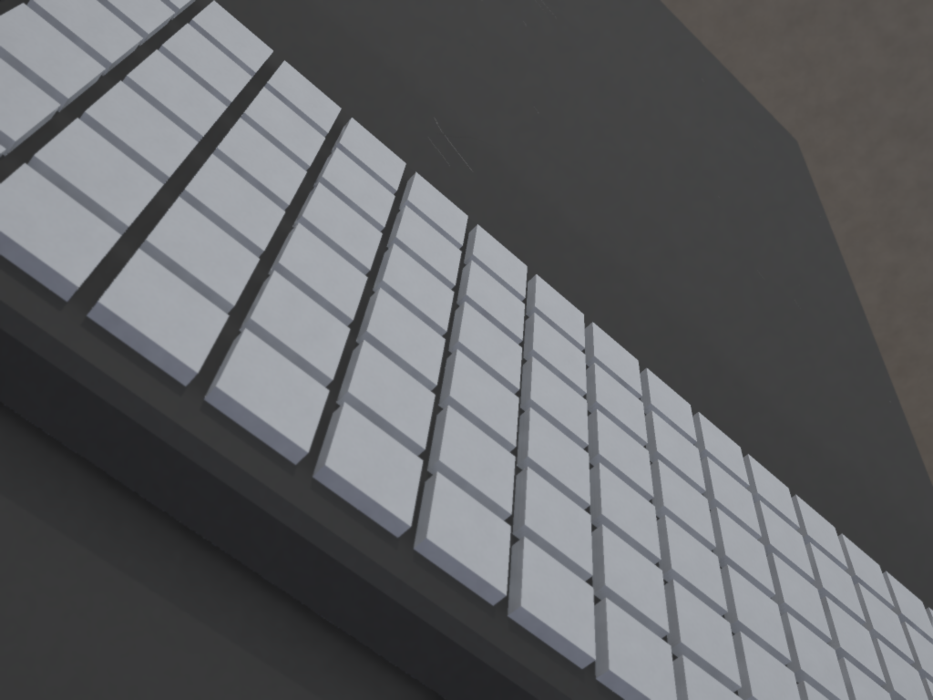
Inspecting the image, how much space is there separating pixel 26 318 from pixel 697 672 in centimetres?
12.5

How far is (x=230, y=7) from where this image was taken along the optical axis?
0.280 m

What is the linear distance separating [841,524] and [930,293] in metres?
3.101

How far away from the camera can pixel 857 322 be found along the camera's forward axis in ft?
2.005

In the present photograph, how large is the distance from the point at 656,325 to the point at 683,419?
0.095 metres

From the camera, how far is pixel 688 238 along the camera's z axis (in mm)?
462

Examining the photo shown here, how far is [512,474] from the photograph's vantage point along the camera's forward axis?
7.40 inches

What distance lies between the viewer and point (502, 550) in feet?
0.559

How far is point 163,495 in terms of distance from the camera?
0.145 metres

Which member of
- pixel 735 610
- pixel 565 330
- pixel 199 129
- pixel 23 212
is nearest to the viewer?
pixel 23 212

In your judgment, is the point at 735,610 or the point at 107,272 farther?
the point at 735,610

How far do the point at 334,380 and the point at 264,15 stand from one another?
0.513ft

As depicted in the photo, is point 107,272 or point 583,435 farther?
point 583,435

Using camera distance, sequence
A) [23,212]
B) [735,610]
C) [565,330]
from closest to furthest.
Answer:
1. [23,212]
2. [735,610]
3. [565,330]

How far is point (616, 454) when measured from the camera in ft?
0.733

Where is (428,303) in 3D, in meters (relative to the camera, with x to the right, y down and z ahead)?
(-0.007, -0.009, 0.208)

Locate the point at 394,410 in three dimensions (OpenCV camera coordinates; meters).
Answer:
(-0.012, 0.010, 0.175)

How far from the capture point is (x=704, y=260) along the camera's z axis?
45.7cm

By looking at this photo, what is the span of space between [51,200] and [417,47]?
0.240m

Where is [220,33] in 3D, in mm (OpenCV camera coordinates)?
(-51, -65, 222)

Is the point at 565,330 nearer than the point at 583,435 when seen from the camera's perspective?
No

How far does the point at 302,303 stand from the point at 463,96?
0.212m

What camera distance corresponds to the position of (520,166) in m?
0.364
